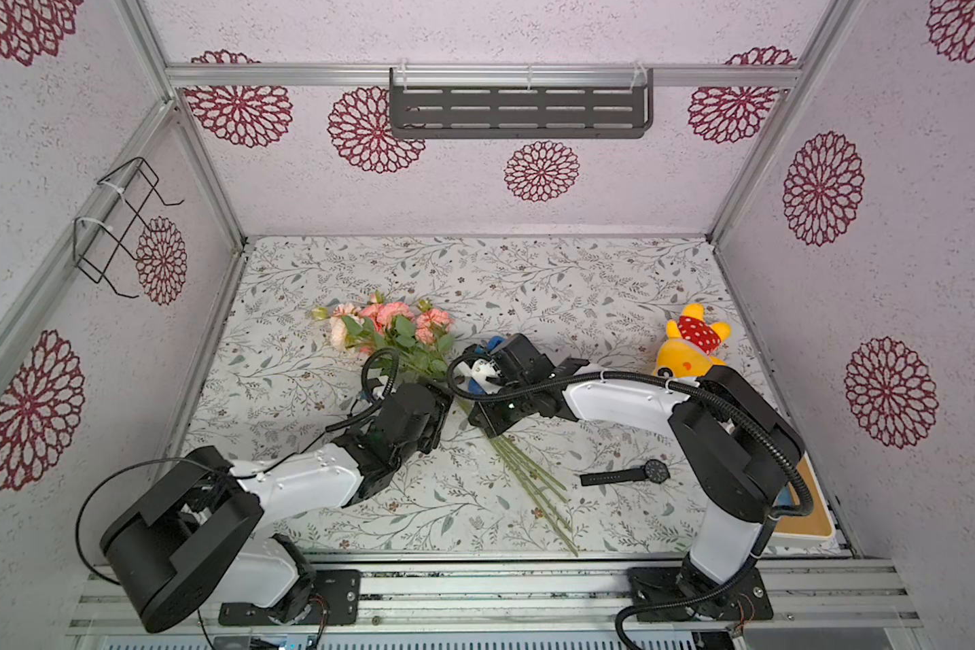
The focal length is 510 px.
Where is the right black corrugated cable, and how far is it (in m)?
(683, 383), 0.543 m
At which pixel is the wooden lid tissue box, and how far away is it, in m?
(815, 529), 0.765 m
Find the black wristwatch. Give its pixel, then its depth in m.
(658, 471), 0.871 m
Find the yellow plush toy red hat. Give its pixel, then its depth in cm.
(692, 345), 96.4 cm
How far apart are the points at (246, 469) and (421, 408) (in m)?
0.24
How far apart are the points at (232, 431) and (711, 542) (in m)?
0.78
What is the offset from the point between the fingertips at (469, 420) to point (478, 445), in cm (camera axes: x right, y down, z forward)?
1.6, 4.6, 0.2
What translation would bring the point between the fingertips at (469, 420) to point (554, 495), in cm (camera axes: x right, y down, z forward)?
13.8, 10.4, -7.4
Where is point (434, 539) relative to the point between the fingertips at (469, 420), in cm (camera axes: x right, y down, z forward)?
-5.9, 16.4, -10.0
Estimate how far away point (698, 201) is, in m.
1.20
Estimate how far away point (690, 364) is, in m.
0.93
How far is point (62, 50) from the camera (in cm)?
72.2
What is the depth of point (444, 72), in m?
0.93
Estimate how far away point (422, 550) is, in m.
0.80
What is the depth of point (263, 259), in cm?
119.9
